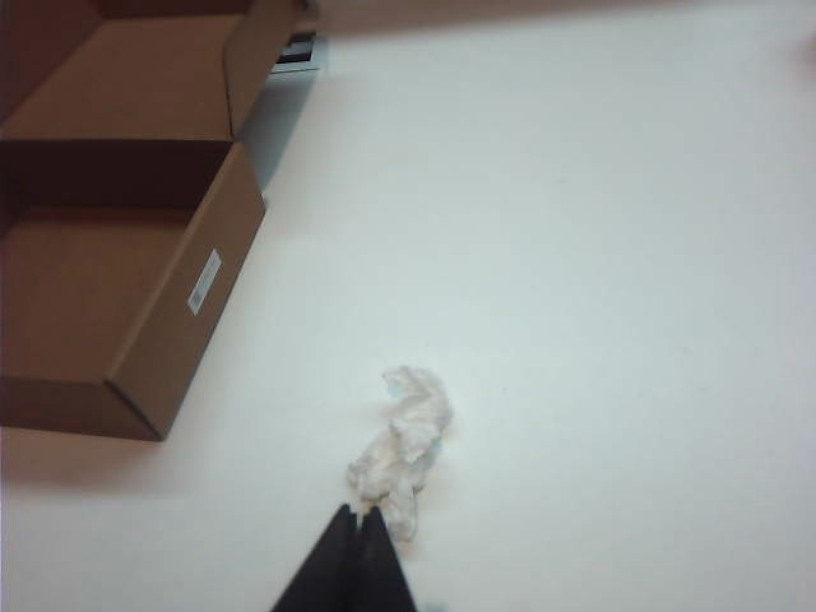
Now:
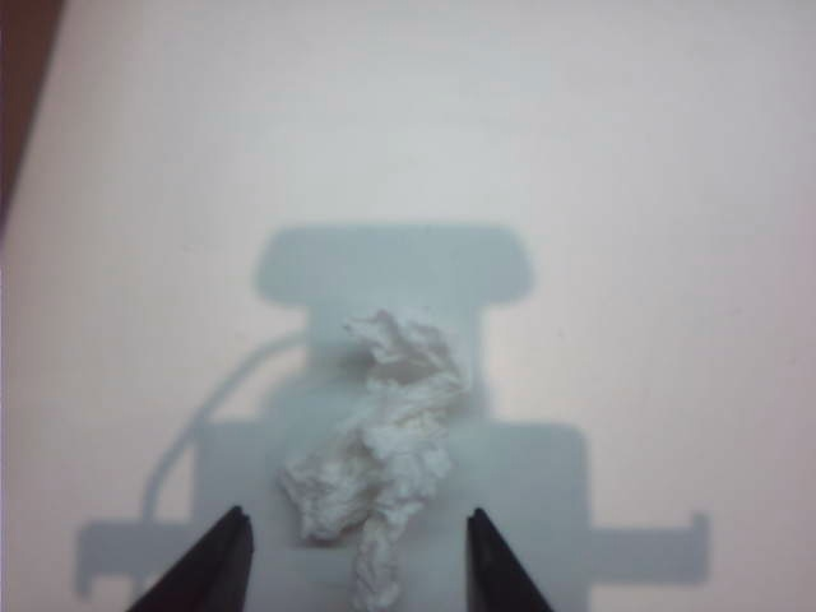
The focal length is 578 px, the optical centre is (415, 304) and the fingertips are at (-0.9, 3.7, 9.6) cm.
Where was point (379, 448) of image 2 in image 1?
[401, 427]
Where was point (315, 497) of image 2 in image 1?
[366, 470]
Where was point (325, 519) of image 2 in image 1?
[372, 481]
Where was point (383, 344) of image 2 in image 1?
[402, 383]
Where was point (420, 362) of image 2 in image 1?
[422, 393]
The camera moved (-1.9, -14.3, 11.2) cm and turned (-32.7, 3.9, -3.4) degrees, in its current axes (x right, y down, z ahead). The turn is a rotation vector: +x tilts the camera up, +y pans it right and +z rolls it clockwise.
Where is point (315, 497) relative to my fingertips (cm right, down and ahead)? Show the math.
Same point in image 1: (366, 470)
Lens distortion: small
Without the rotation = (366, 470) rotated by (32.7, -3.9, 3.4) degrees = (325, 126)
Parallax in y = 126 − 497 = -371 px
Pixels from centre = 126 − 304 = -178 px
Depth = (focal length × move down − pixels from centre × move ahead) ÷ parallax = (578 × (-14.3) − (-178) × 11.2) ÷ (-371) = (-8265.4 − (-1993.6)) ÷ (-371) = -6271.8 ÷ (-371) = 16.9 cm
Right of the camera = (x − centre x) × depth ÷ focal length = (315 − 415) × 16.9 ÷ 578 = -2.9 cm
Down from the camera = (y − centre y) × depth ÷ focal length = (497 − 304) × 16.9 ÷ 578 = 5.6 cm
Offset = (right, down, depth) − fingertips = (-2.9, 5.6, 16.9) − (-0.9, 3.7, 9.6) = (-2.0, 1.9, 7.3) cm
Between the fingers? no
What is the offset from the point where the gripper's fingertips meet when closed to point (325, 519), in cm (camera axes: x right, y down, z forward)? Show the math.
Same point in image 1: (372, 481)
Lens distortion: small
Without the rotation = (372, 481) rotated by (32.7, -3.9, 3.4) degrees = (331, 138)
Parallax in y = 138 − 519 = -381 px
Pixels from centre = 138 − 304 = -166 px
Depth = (focal length × move down − pixels from centre × move ahead) ÷ parallax = (578 × (-14.3) − (-166) × 11.2) ÷ (-381) = (-8265.4 − (-1859.2)) ÷ (-381) = -6406.2 ÷ (-381) = 16.8 cm
Right of the camera = (x − centre x) × depth ÷ focal length = (325 − 415) × 16.8 ÷ 578 = -2.6 cm
Down from the camera = (y − centre y) × depth ÷ focal length = (519 − 304) × 16.8 ÷ 578 = 6.2 cm
Offset = (right, down, depth) − fingertips = (-2.6, 6.2, 16.8) − (-0.9, 3.7, 9.6) = (-1.7, 2.5, 7.2) cm
Between the fingers? no
